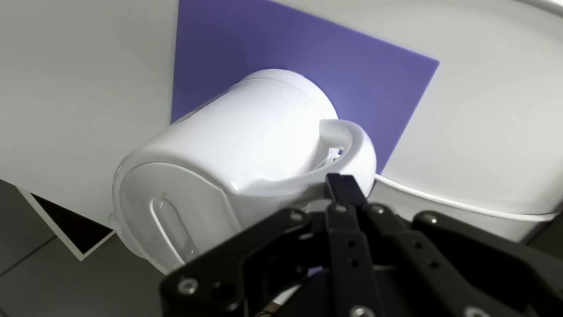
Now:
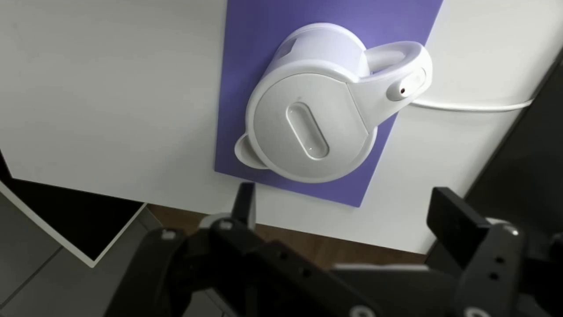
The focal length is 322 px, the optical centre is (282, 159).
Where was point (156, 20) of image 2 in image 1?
[105, 39]
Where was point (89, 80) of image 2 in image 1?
[45, 92]
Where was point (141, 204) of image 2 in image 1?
hidden
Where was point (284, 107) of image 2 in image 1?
[148, 198]
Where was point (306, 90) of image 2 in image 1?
[174, 187]
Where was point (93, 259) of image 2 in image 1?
[83, 252]
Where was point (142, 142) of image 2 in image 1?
[96, 164]
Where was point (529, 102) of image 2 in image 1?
[551, 216]
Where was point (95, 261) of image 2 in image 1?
[84, 255]
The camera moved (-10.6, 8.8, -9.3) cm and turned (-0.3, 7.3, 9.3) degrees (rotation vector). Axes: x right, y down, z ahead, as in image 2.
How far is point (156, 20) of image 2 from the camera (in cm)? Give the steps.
In image 1: (105, 39)
Lens distortion: small
Without the rotation = (105, 39) rotated by (0.3, -7.3, -9.3) degrees = (27, 63)
Disparity in x = 27 - 156 = -129 px
Pixels from centre = 27 - 282 = -255 px
Depth = (focal length * move right - pixels from centre * move ahead) / disparity = (322 * (-10.6) - (-255) * (-9.3)) / (-129) = (-3413.2 - 2371.5) / (-129) = -5784.7 / (-129) = 44.8 cm
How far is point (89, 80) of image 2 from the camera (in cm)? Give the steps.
In image 1: (45, 92)
Lens distortion: small
Without the rotation = (45, 92) rotated by (0.3, -7.3, -9.3) degrees = (-35, 130)
Disparity in x = -35 - 89 = -124 px
Pixels from centre = -35 - 282 = -317 px
Depth = (focal length * move right - pixels from centre * move ahead) / disparity = (322 * (-10.6) - (-317) * (-9.3)) / (-124) = (-3413.2 - 2948.1) / (-124) = -6361.3 / (-124) = 51.3 cm
